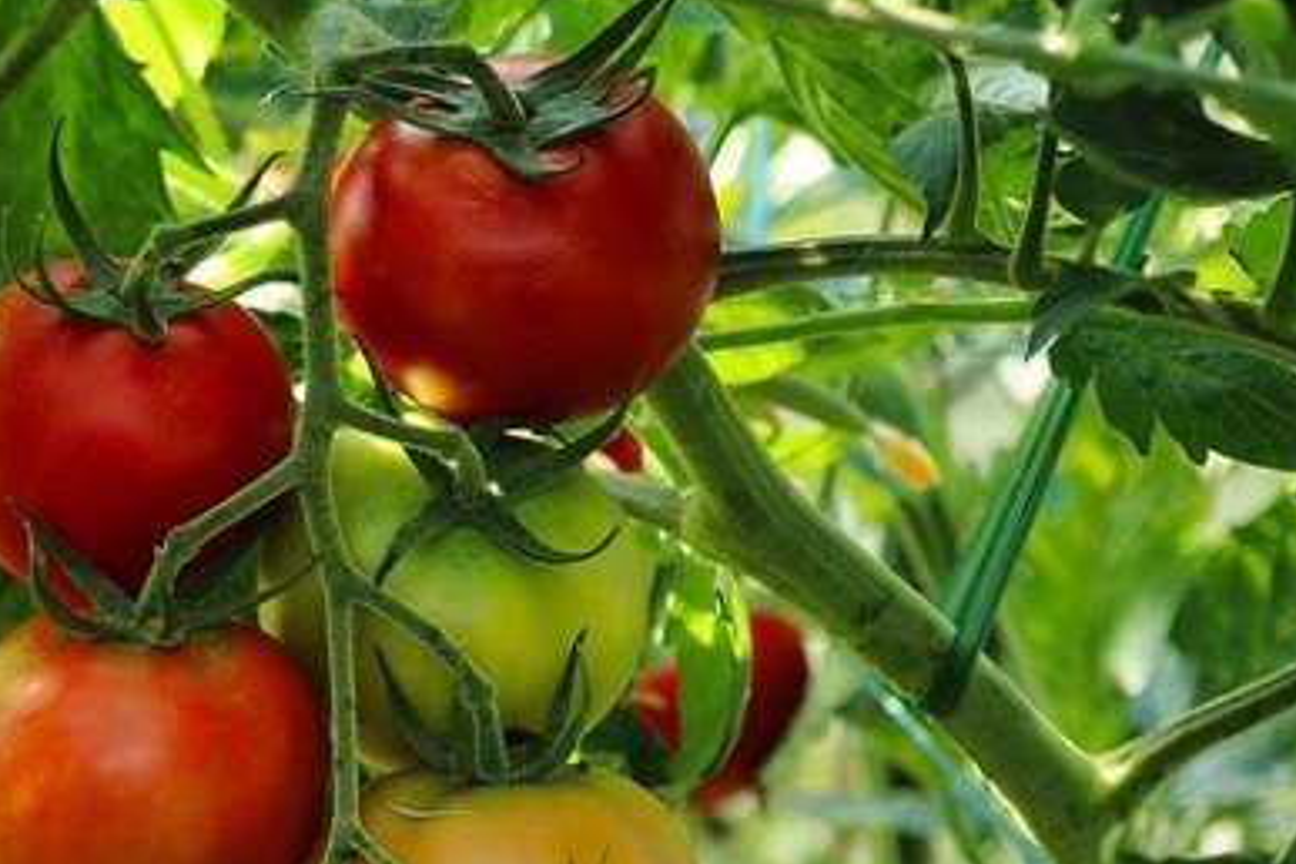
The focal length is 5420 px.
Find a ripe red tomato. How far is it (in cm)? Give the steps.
Location: (527, 262)
Edges: (336, 279), (721, 246)
Size in the image = sqrt((721 - 336)^2 + (279 - 246)^2) = 386 px
Actual size ≈ 6.3 cm
Distance from the camera = focal length * actual size / size in the image = 5420 * 6.3 / 386 = 88.5 cm
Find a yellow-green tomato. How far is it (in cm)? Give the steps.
Location: (470, 597)
Edges: (262, 570), (648, 621)
Size in the image = sqrt((648 - 262)^2 + (621 - 570)^2) = 389 px
Actual size ≈ 6.6 cm
Distance from the camera = focal length * actual size / size in the image = 5420 * 6.6 / 389 = 92.0 cm
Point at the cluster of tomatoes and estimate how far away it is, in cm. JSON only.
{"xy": [242, 785], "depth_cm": 90.2}
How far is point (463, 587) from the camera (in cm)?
91.1
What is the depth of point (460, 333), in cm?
88.0
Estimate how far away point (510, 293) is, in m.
0.873
